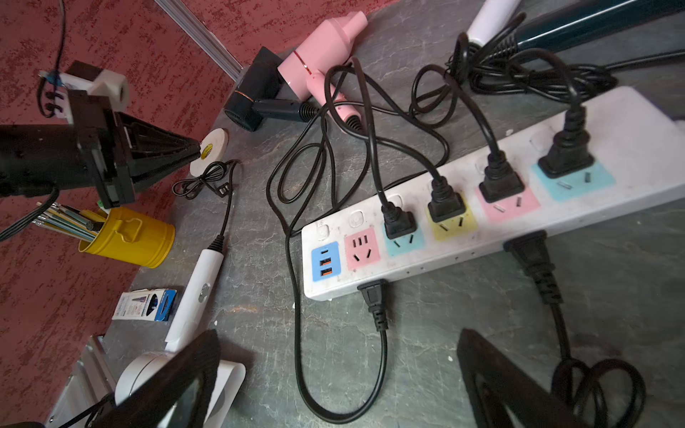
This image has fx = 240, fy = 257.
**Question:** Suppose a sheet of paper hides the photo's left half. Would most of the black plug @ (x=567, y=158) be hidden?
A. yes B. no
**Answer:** B.

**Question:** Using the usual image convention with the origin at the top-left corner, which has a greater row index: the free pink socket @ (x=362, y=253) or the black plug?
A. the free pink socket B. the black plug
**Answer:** A.

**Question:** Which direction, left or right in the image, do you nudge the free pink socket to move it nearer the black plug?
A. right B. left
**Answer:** A.

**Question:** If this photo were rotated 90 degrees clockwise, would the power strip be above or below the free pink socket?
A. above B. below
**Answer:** B.

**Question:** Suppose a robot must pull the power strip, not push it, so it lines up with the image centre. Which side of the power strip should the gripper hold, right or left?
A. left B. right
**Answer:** A.

